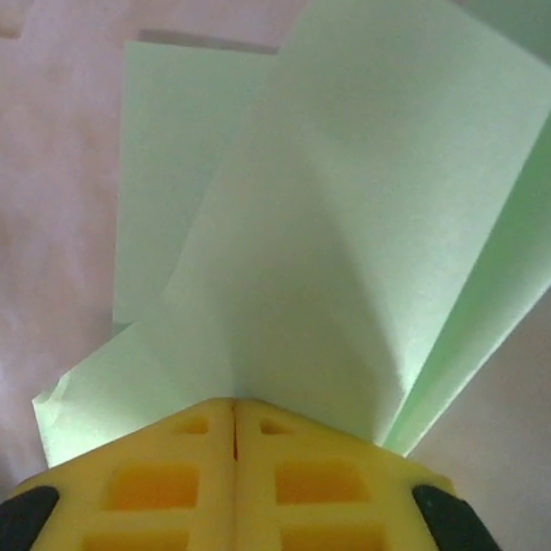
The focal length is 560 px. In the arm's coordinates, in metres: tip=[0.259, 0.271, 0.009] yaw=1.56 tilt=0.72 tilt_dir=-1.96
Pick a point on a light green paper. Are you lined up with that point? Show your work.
Light green paper: at (358, 194)
Spot straight below the gripper: (240, 423)
Gap right in the picture ~ 0.021 m
Gap up in the picture ~ 0.041 m
Picture right, in the arm's axes = (cos(yaw), sin(yaw)) = (cos(1.56), sin(1.56)) = (0.011, 1.000)
Picture up, in the arm's axes = (-sin(yaw), cos(yaw)) = (-1.000, 0.011)
Move = gap right * picture right + gap up * picture up = 0.021 * (0.011, 1.000) + 0.041 * (-1.000, 0.011) = (-0.041, 0.021) m
New position = tip + move = (0.259, 0.271) + (-0.041, 0.021) = (0.218, 0.292) m
Distance to move = sqrt((-0.041)**2 + 0.021**2) = 0.046 m
Lined up (within 0.02 m)? 0.046 >= 0.02, so no
